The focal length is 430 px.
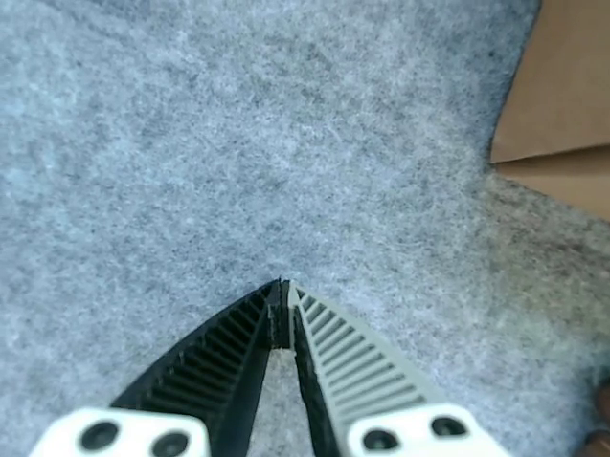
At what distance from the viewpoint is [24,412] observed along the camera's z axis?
0.393 ft

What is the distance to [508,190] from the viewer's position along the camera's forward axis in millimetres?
127

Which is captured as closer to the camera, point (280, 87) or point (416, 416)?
point (416, 416)

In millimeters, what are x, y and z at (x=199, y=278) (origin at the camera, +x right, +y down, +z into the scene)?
(-29, 14, 118)

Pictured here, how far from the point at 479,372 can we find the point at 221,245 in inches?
3.35

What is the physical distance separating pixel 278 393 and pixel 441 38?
4.38 inches

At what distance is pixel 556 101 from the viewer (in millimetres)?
99

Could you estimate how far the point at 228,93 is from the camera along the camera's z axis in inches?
4.62

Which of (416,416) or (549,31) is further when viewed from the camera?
(549,31)

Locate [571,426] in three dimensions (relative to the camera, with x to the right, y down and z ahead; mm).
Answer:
(83, 62, 134)

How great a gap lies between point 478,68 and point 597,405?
10.8cm

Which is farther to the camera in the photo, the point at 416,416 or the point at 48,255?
the point at 48,255

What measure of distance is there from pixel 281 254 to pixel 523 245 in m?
0.071

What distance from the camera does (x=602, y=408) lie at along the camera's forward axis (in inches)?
5.09

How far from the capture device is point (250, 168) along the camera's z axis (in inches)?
4.65

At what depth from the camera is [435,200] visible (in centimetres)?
12.4

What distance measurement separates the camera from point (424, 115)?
12.3 centimetres

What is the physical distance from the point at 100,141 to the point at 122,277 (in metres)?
0.037

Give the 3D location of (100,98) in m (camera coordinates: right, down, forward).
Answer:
(-0.054, -0.034, 0.114)

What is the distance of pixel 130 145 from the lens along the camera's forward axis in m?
0.115

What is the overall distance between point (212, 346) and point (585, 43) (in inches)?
4.23
